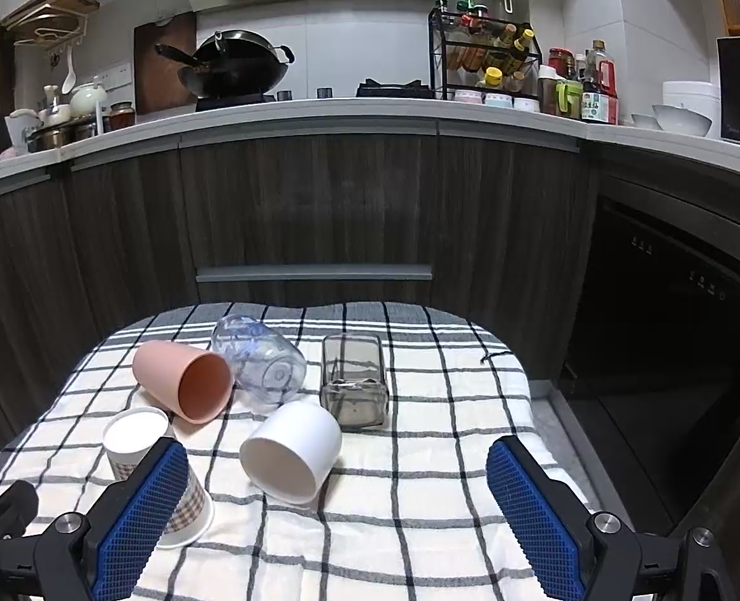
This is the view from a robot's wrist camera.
> What's the depth to the spot at (x=558, y=366)?
103.4 centimetres
> Is distance camera to the spot at (x=83, y=426) smaller than 62 centimetres? (Y/N)
Y
> What is the true 3D distance from the spot at (x=558, y=366) to the spot at (x=118, y=447)?
109.9 centimetres
> Give me the depth of the spot at (x=118, y=447).
19.8 centimetres
